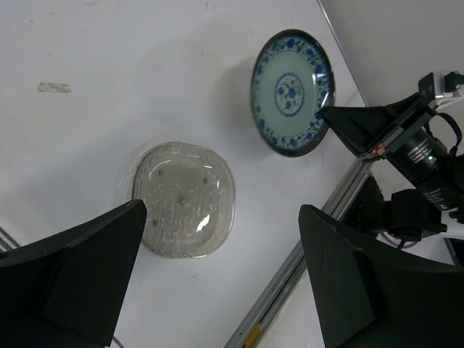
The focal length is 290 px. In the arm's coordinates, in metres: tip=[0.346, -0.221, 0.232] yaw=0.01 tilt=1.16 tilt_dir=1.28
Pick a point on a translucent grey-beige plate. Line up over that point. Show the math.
Translucent grey-beige plate: pixel (184, 184)
Going straight down, the gripper lands at: (119, 218)
Gap right in the image ~ 0.079 m
Gap up in the image ~ 0.047 m
Image right, in the arm's axes = (cos(yaw), sin(yaw)) = (cos(0.01), sin(0.01)) = (1.000, 0.010)
Image up, in the arm's axes = (-sin(yaw), cos(yaw)) = (-0.010, 1.000)
Move = gap right * image right + gap up * image up = 0.079 * (1.000, 0.010) + 0.047 * (-0.010, 1.000) = (0.079, 0.048) m
New position = tip + move = (0.346, -0.221) + (0.079, 0.048) = (0.425, -0.173) m
Distance to move = sqrt(0.079**2 + 0.048**2) = 0.092 m
Lined up before the move (within 0.02 m)? 0.092 >= 0.02, so no
